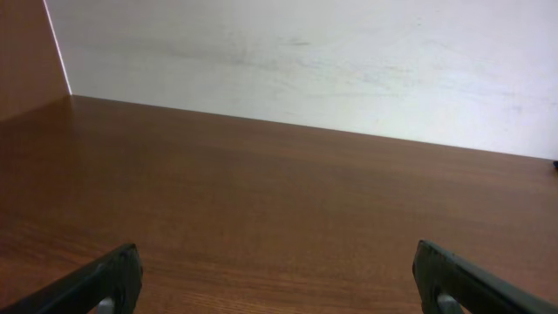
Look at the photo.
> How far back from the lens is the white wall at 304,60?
Estimated at 22.8 inches.
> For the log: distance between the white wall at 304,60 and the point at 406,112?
approx 9.6 inches
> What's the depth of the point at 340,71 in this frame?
I'd say 22.8 inches.
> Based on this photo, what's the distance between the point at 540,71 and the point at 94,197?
Roughly 31.1 inches in a straight line.
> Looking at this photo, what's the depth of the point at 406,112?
Estimated at 23.7 inches.
